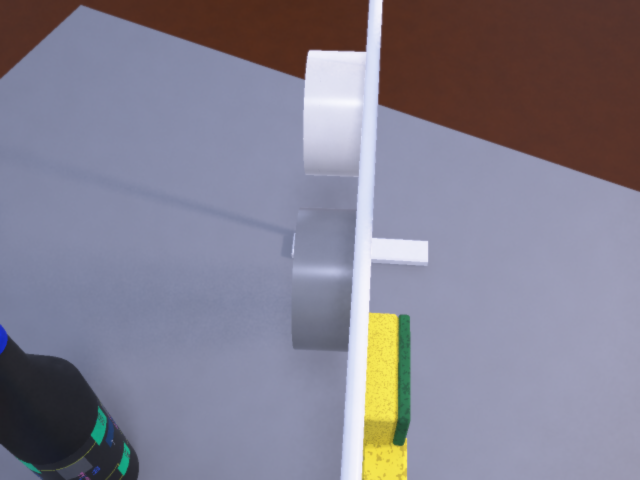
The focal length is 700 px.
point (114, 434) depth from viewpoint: 615 mm
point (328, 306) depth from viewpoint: 492 mm
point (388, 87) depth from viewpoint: 2158 mm
